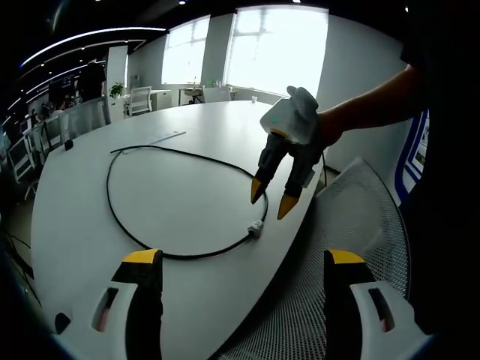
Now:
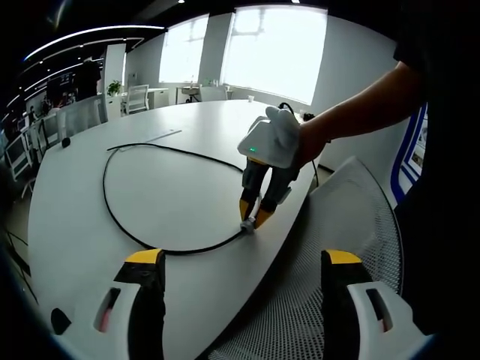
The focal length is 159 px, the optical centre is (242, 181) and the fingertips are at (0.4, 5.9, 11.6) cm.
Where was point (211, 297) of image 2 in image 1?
[216, 302]
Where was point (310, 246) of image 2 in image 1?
[317, 250]
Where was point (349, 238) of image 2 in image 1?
[356, 241]
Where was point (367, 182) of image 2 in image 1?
[372, 182]
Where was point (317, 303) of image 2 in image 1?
[322, 304]
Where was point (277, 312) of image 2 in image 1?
[285, 314]
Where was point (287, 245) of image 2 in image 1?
[295, 248]
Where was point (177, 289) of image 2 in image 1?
[181, 294]
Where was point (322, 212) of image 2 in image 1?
[329, 214]
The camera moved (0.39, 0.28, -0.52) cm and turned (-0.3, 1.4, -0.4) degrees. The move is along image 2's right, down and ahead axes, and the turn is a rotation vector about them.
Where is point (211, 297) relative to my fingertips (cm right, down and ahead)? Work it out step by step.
Match in image 1: (216, 302)
Lens distortion: too large to triangulate
Depth by eye ~ 17.6 cm
Right of the camera ~ -4.4 cm
Down from the camera ~ 16.2 cm
From the fingertips = (right, down, depth) - fingertips = (-4.4, 16.2, 17.6) - (0.4, 5.9, 11.6) = (-4.8, 10.3, 6.0) cm
If I closed now, would that point be between the fingertips? no
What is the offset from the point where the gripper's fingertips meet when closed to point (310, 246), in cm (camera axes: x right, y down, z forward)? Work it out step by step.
Match in image 1: (317, 250)
Lens distortion: too large to triangulate
Depth by eye ~ 25.2 cm
Right of the camera ~ 12.4 cm
Down from the camera ~ 11.7 cm
From the fingertips = (right, down, depth) - fingertips = (12.4, 11.7, 25.2) - (0.4, 5.9, 11.6) = (12.0, 5.8, 13.6) cm
If I closed now, would that point be between the fingertips? no
